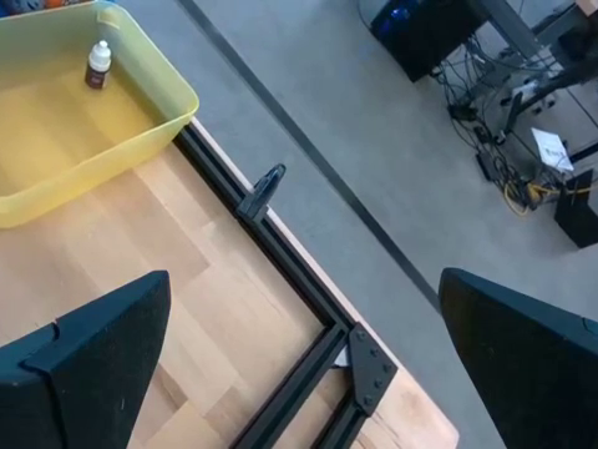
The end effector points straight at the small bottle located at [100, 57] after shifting 16 centimetres to the left and 7 centimetres up.
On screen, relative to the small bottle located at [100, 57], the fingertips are lower.
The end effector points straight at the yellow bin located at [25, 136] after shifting 21 centimetres to the left and 1 centimetre up.
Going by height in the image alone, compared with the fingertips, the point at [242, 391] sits lower.
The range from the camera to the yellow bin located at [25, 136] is 33 centimetres.
